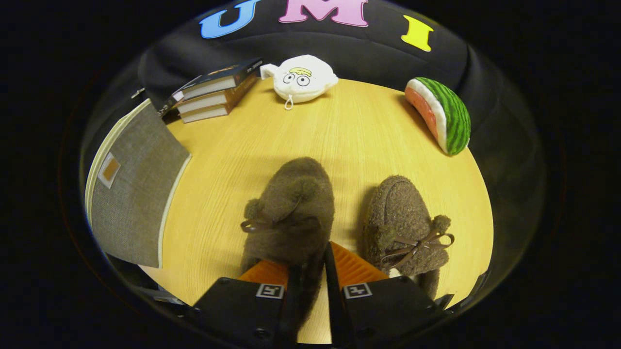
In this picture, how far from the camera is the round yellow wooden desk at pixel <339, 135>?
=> The round yellow wooden desk at pixel <339, 135> has a depth from the camera of 28.4 cm.
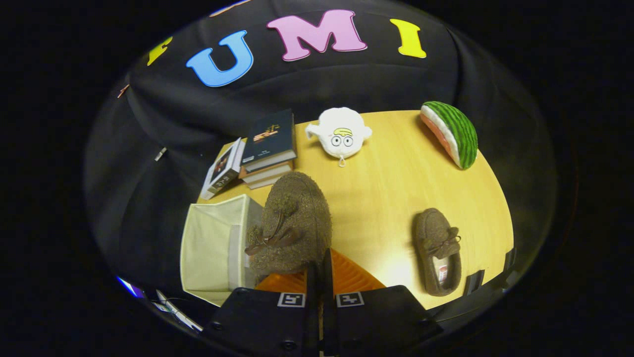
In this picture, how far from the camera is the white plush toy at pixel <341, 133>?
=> The white plush toy at pixel <341, 133> has a depth from the camera of 43.7 cm.
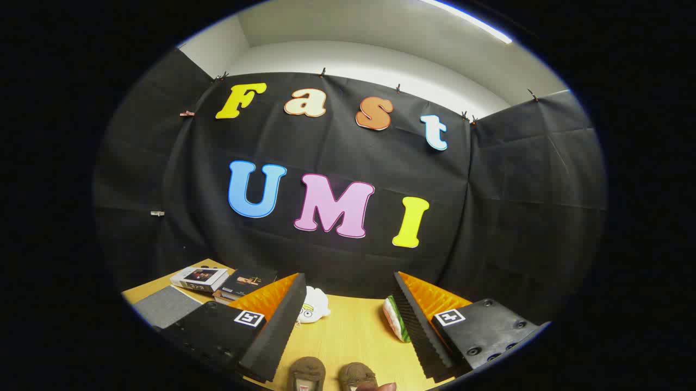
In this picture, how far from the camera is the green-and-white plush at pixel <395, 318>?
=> The green-and-white plush at pixel <395, 318> has a depth from the camera of 46.3 cm.
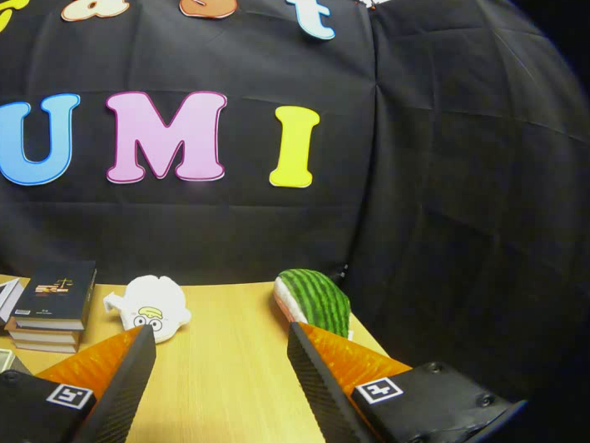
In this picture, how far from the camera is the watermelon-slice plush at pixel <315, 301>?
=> The watermelon-slice plush at pixel <315, 301> has a depth from the camera of 53.9 cm.
